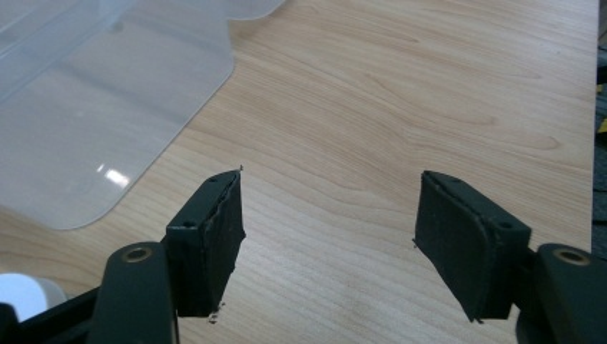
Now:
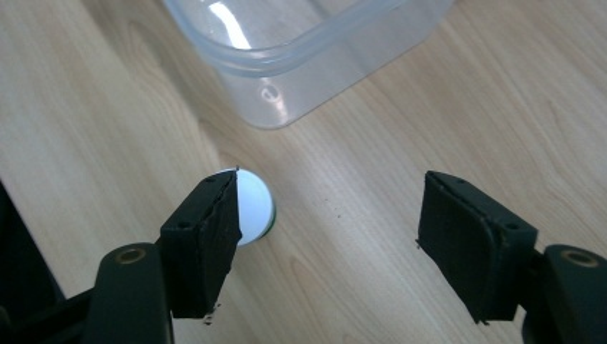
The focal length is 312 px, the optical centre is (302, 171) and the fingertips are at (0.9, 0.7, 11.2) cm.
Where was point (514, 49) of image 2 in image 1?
[315, 50]
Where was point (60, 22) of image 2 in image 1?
out of view
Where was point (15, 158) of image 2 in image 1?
out of view
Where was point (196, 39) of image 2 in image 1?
out of view
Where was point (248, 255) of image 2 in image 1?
out of view
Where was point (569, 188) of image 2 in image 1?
[428, 133]
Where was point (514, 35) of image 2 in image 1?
[310, 41]
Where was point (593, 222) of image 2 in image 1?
[469, 152]
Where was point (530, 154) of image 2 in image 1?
[376, 121]
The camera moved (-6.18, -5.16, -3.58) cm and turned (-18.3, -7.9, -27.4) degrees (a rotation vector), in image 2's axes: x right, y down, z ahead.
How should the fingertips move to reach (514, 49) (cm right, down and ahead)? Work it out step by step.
In image 1: (315, 50)
Lens distortion: small
Without the rotation = (315, 50) rotated by (18.3, 7.9, 27.4) degrees = (459, -51)
Disparity in y = -51 - 49 = -100 px
Pixels from centre = -51 - 171 = -222 px
Depth = (focal length * move down - pixels from centre * move ahead) / disparity = (312 * (-5.16) - (-222) * (-3.58)) / (-100) = (-1609.92 - 794.76) / (-100) = -2404.68 / (-100) = 24.0 cm
Right of the camera ≈ 16.5 cm
Down from the camera ≈ -9.5 cm
From the fingertips = (right, down, depth) - fingertips = (16.5, -9.5, 24.0) - (0.9, 0.7, 11.2) = (15.6, -10.2, 12.8) cm
Between the fingers? no
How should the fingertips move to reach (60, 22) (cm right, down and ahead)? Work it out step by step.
In image 1: out of view, so can't triangulate
Depth ≈ 23.3 cm
Right of the camera ≈ -18.3 cm
Down from the camera ≈ -11.3 cm
From the fingertips = (right, down, depth) - fingertips = (-18.3, -11.3, 23.3) - (0.9, 0.7, 11.2) = (-19.2, -12.0, 12.1) cm
Between the fingers? no
